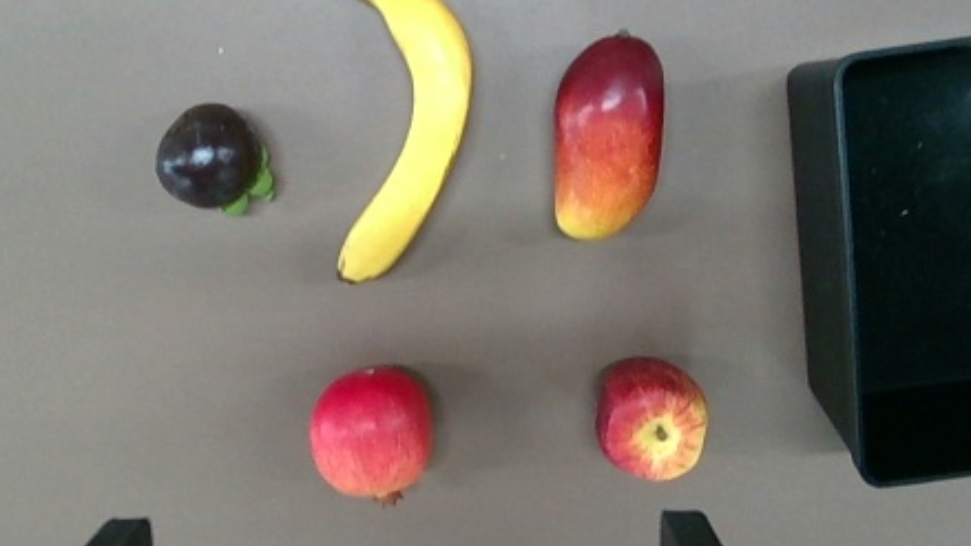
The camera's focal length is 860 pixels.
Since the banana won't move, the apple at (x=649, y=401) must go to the left in the image to meet it.
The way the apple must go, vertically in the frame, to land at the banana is up.
